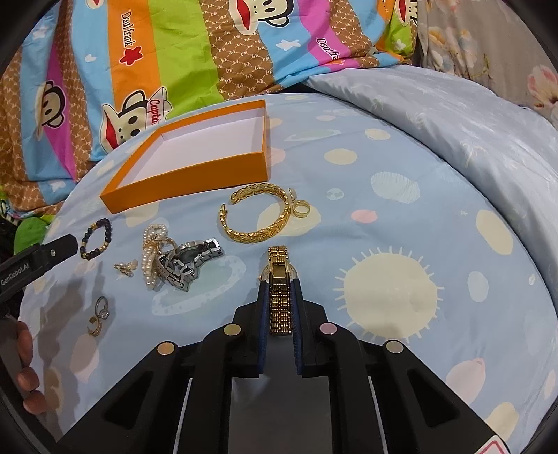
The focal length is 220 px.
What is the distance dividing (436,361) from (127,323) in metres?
0.21

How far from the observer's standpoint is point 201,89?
42.5 cm

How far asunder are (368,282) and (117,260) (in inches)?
8.60

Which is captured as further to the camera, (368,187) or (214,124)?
(214,124)

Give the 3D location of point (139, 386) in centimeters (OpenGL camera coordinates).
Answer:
(-4.3, -4.6, -4.3)

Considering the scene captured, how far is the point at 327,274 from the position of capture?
134mm

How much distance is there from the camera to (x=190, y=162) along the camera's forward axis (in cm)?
26.2

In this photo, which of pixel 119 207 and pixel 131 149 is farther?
pixel 131 149

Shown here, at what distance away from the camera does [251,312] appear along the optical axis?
8.7 centimetres

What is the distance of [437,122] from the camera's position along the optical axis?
201 millimetres

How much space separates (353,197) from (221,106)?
407mm

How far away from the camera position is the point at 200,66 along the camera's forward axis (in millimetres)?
394

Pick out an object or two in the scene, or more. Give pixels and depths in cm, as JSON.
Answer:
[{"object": "blue bedspread", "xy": [400, 227], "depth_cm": 14.9}, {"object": "orange box", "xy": [195, 159], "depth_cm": 26.4}, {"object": "gold watch", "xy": [279, 290], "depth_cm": 11.7}]

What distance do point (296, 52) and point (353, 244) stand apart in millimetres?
564

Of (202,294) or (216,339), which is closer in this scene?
(216,339)

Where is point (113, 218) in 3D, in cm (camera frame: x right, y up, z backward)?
(-20.6, 2.0, -20.9)

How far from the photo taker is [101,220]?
209 mm

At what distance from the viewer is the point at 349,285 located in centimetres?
12.7
